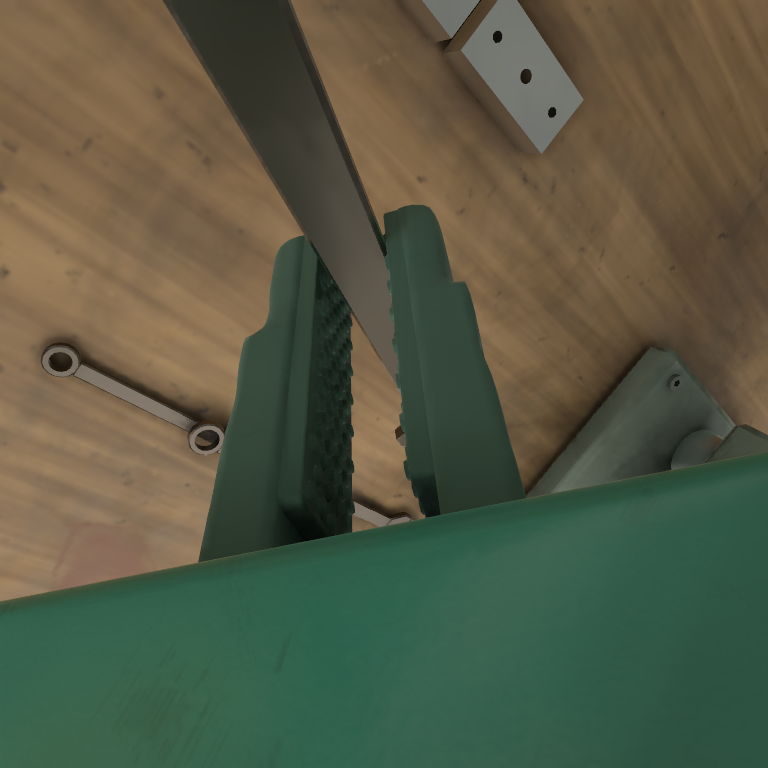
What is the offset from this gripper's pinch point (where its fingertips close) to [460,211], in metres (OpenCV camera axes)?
(0.054, -0.073, 0.225)

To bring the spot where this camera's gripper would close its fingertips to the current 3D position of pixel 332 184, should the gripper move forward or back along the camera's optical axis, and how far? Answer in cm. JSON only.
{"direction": "back", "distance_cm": 4.7}

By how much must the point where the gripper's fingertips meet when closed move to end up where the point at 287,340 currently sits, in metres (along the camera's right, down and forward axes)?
(-0.011, 0.031, -0.045)

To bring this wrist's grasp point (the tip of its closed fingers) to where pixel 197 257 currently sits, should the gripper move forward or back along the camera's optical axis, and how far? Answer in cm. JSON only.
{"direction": "forward", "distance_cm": 17.4}

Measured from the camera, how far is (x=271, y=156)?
0.285 feet

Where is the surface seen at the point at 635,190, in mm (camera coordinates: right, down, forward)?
(184, -141, 413)

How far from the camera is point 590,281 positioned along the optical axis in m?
0.431

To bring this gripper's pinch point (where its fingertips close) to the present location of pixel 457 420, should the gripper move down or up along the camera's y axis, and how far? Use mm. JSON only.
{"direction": "down", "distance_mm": 43}

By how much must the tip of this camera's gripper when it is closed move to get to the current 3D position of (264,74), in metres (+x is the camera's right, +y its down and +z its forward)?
(-0.011, -0.002, -0.067)

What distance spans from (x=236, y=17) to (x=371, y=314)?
7.4 centimetres

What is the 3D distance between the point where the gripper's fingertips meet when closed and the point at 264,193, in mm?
197

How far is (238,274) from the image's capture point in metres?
0.328

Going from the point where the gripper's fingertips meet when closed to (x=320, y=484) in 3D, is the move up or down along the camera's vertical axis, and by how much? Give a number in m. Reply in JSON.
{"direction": "down", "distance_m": 0.053}

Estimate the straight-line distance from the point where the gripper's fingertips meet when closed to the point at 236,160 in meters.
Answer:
0.196

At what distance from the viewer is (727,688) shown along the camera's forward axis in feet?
0.117

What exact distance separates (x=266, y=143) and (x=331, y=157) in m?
0.010

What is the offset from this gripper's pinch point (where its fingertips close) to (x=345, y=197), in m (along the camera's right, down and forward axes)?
(-0.002, 0.007, -0.043)

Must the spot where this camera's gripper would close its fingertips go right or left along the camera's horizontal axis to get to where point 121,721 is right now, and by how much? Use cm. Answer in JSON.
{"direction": "left", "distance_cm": 1.6}

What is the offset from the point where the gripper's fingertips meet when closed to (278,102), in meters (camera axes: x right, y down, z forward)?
(-0.010, 0.000, -0.062)
